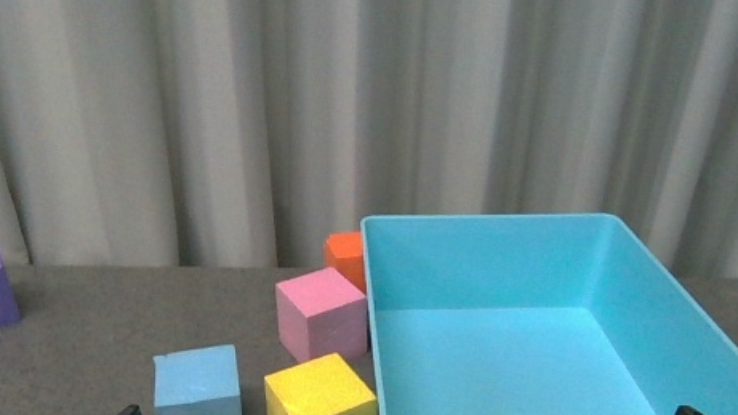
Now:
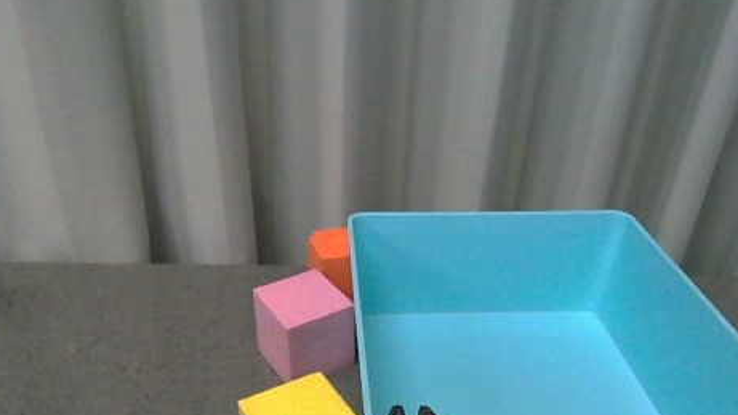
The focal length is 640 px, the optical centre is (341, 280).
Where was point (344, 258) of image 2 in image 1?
[358, 258]
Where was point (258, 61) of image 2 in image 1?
[279, 81]
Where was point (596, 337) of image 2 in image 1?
[589, 330]
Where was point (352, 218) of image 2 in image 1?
[365, 221]
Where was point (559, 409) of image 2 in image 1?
[553, 391]
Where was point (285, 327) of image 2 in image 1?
[305, 316]
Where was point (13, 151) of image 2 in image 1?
[58, 163]
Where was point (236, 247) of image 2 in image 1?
[258, 251]
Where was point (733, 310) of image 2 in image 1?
[718, 306]
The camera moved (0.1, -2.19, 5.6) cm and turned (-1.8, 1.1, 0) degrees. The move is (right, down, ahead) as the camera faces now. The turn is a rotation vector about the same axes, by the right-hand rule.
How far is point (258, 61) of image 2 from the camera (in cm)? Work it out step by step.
Match in image 1: (279, 81)
Lens distortion: small
Corrected for the turn = (279, 81) rotated by (1.8, -1.1, 0) degrees = (266, 58)
Shift in x = 266 - 258 = 8 px, too small to triangulate
Depth by eye ≈ 59.7 cm
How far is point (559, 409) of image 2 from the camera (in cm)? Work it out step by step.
Match in image 1: (553, 391)
Lens distortion: small
Corrected for the turn = (553, 391) rotated by (1.8, -1.1, 0) degrees = (538, 370)
Shift in y = 370 - 409 = -39 px
Pixels from centre = 370 - 280 = 90 px
Depth = (focal length · move down - pixels from centre · move ahead) / shift = (640 · (-2.19) - 90 · 5.6) / (-39) = (-1401.6 - 504) / (-39) = -1905.6 / (-39) = 48.9 cm
